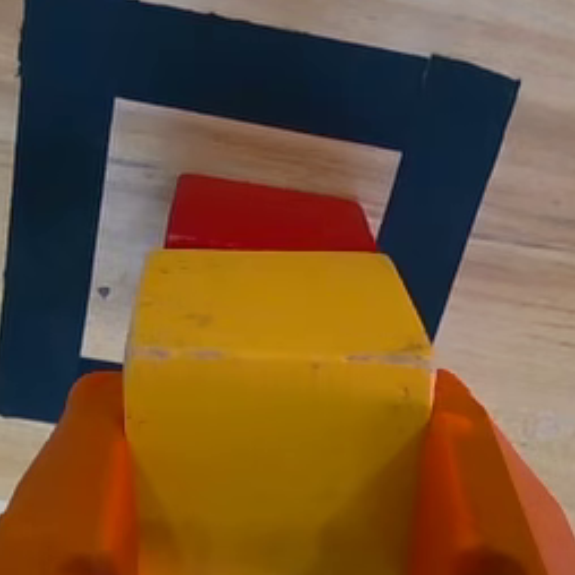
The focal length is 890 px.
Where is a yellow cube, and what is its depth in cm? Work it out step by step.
Pixel: (279, 367)
Endpoints: (127, 419), (423, 423)
Size in the image = √((423 - 127)² + (423 - 419)²) = 296 px
Physical size ≈ 4.1 cm
Distance from the camera = focal length · physical size / size in the image = 890 · 4.1 / 296 = 12.3 cm
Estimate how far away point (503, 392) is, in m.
0.216
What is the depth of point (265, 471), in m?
0.127
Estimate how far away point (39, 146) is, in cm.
19.2
